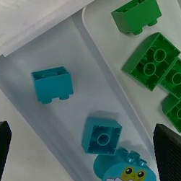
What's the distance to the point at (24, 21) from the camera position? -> Maybe 25.2 centimetres.
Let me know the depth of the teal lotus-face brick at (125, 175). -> The camera is 28.5 centimetres from the teal lotus-face brick at (125, 175).
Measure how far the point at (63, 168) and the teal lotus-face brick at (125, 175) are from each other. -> That's roughly 7.0 centimetres.
